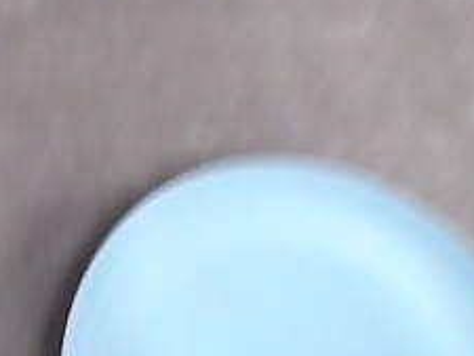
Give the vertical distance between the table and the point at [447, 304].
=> 16 millimeters.
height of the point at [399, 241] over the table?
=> 20 millimeters.
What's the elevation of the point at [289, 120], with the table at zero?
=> 0 millimeters.
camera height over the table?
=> 307 millimeters.
